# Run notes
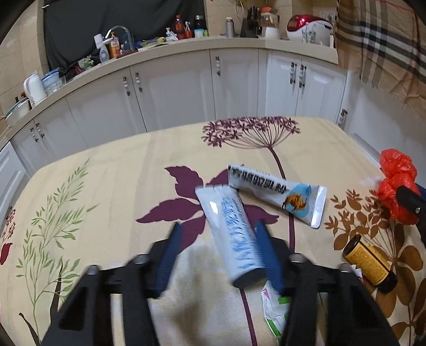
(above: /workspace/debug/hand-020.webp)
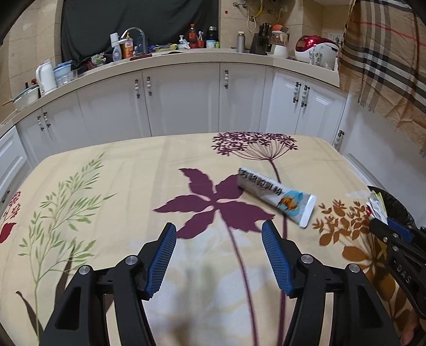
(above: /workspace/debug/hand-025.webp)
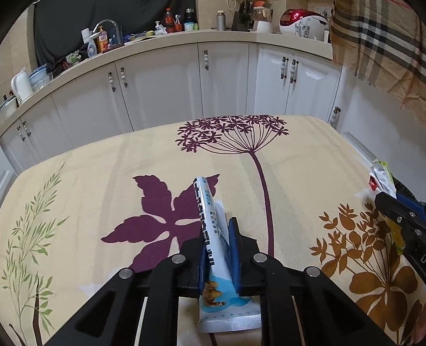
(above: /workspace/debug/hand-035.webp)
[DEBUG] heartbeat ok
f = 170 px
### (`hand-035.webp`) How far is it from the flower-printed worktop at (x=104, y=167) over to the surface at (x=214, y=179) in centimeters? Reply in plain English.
The distance is about 15.7 cm.

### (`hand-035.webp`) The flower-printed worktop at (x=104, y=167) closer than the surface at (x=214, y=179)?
Nope

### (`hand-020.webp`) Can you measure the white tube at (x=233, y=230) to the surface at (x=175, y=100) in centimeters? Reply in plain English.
About 95.0 cm apart.

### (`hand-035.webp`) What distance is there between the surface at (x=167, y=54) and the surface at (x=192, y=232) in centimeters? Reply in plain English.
~90.3 cm

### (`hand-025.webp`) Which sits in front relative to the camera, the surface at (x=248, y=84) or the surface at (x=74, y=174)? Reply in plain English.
The surface at (x=74, y=174) is the nearer one.

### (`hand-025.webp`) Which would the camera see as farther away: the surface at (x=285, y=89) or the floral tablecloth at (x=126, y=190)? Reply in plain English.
I think the surface at (x=285, y=89).

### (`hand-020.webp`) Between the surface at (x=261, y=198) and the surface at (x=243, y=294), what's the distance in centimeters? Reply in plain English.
That's roughly 8.9 cm.

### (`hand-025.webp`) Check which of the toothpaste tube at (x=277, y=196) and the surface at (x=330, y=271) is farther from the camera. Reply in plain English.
The toothpaste tube at (x=277, y=196), it's more distant.

